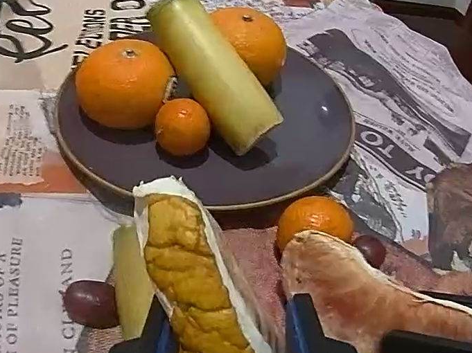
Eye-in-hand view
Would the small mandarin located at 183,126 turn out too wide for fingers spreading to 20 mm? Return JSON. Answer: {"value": true}
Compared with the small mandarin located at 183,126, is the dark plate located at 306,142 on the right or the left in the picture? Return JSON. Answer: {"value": "right"}
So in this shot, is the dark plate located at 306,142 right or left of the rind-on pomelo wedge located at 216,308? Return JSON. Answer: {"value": "right"}
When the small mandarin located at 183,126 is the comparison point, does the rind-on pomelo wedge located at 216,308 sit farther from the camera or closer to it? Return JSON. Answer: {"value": "closer"}
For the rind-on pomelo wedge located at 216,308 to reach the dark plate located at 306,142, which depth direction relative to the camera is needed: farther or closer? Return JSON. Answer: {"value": "farther"}
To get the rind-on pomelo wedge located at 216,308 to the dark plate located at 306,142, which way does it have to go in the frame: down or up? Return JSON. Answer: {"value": "up"}
